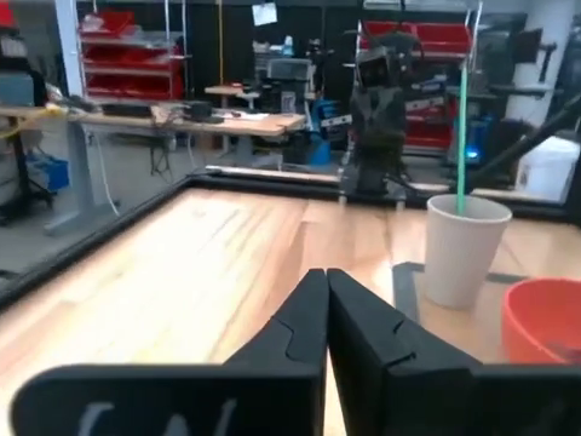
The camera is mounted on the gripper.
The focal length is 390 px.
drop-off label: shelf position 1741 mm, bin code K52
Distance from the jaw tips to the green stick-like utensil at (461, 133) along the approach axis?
Approx. 0.394 meters
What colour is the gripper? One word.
Black
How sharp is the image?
Somewhat blurry
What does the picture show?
A robot gripper is over a wooden tabletop with a white cup holding a green stick, a red container and another robot arm, in a workshop-like room.
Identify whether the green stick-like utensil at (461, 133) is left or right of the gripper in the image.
Right
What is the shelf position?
1741 mm
